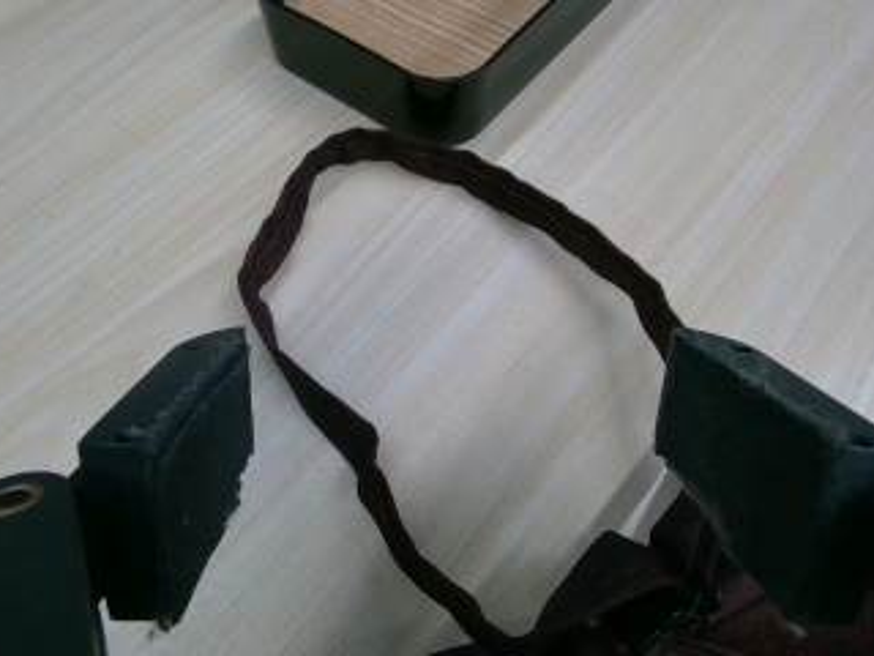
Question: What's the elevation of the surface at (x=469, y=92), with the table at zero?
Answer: 1 in.

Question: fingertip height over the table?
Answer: 2 in.

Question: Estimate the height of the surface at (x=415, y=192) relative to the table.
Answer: 0 in.

